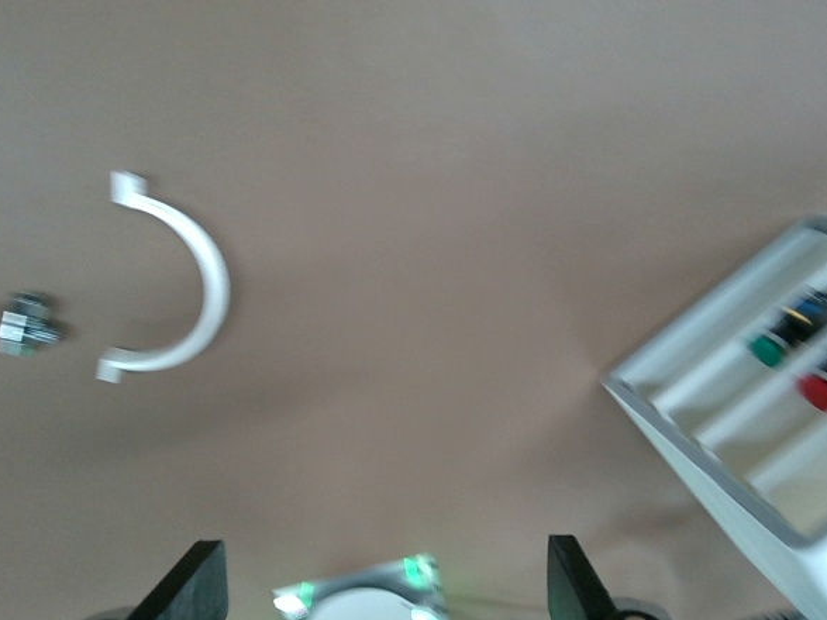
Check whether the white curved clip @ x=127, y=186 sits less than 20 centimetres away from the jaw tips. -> No.
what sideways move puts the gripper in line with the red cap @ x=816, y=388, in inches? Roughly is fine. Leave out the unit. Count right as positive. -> +13
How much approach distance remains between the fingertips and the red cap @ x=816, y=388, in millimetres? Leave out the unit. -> 281
